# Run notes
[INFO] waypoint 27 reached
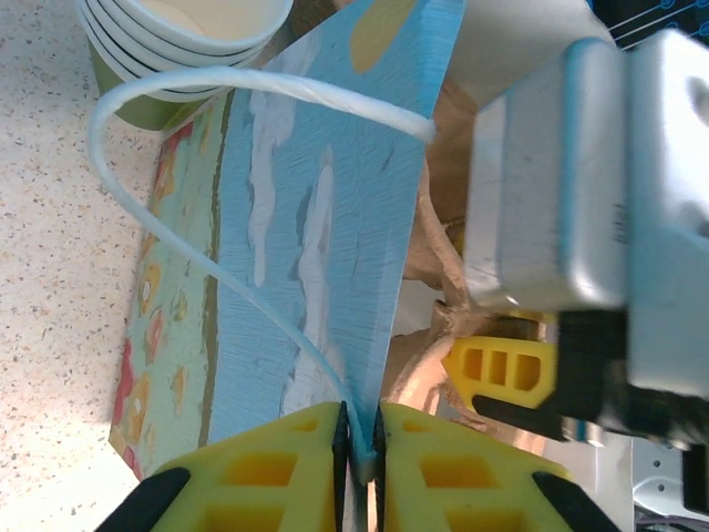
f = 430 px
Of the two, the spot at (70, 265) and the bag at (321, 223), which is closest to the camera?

bag at (321, 223)

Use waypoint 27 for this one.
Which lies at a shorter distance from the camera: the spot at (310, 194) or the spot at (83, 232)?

spot at (310, 194)

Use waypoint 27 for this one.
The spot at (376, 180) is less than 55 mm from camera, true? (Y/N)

N

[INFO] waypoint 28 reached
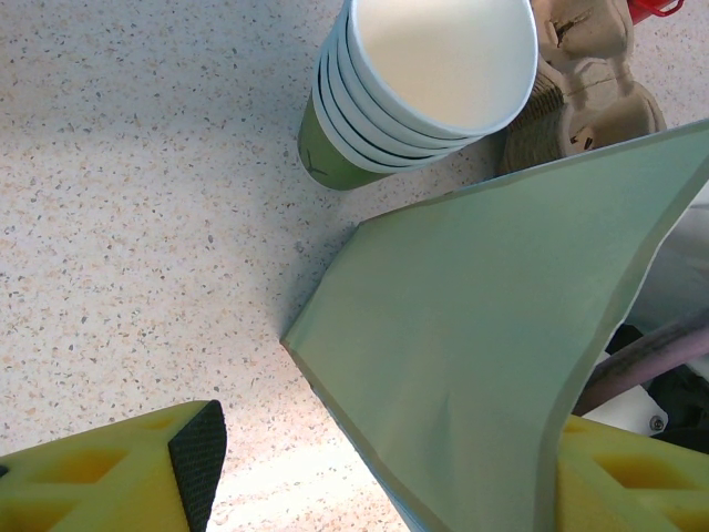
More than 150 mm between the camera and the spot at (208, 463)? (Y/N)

N

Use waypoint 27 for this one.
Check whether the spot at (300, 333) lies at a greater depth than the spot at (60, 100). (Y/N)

N

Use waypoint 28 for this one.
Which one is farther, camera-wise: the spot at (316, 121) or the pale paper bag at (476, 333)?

spot at (316, 121)

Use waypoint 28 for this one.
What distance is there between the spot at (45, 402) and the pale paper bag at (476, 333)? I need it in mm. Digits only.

285

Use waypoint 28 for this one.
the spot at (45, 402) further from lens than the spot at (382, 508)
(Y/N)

N

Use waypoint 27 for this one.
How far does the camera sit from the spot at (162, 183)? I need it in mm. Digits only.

286

